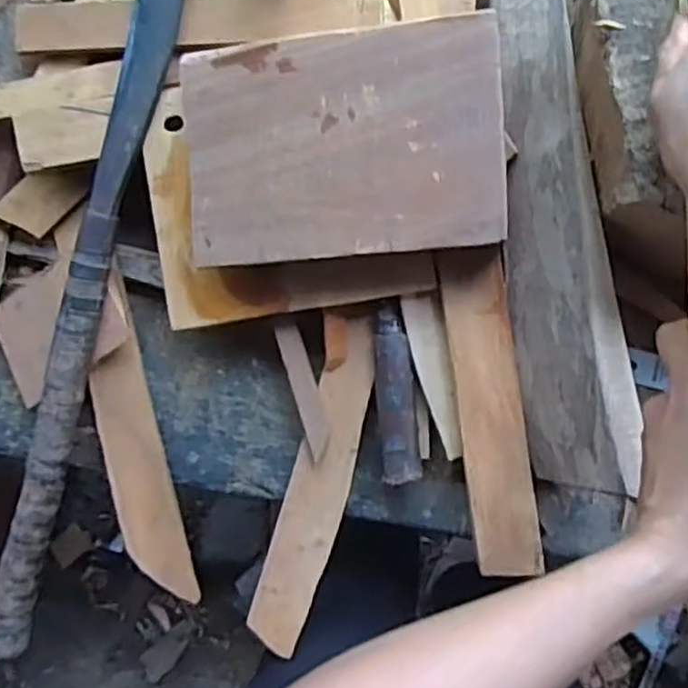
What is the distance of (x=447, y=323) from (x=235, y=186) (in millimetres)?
190

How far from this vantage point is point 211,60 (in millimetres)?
506

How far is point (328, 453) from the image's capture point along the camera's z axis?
604 millimetres

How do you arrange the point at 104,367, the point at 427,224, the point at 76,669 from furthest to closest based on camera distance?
the point at 76,669 → the point at 104,367 → the point at 427,224

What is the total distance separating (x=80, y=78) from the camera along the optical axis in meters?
0.580

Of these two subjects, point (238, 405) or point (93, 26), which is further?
point (238, 405)

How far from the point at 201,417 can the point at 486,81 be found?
1.250 feet

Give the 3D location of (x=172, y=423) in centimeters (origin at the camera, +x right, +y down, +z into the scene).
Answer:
(-15.0, 6.7, 66.4)

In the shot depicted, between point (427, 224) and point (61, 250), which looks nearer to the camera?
point (427, 224)

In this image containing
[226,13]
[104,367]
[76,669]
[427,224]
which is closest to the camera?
[427,224]

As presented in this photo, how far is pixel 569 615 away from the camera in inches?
12.72

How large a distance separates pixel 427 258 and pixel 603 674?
3.178 ft

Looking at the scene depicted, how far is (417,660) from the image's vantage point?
31.0cm

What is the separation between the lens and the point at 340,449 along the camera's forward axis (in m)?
0.605

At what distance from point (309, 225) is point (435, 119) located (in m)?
0.116

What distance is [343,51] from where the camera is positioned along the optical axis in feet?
1.592

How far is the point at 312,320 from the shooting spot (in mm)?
600

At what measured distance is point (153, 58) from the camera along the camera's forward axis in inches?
21.49

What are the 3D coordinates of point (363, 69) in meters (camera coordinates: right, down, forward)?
(0.013, -0.193, 0.485)

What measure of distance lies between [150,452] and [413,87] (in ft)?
1.218

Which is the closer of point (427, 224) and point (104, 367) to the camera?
point (427, 224)

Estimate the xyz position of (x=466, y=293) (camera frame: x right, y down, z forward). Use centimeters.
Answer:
(9.5, -4.0, 54.9)

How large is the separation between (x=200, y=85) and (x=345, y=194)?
134 mm
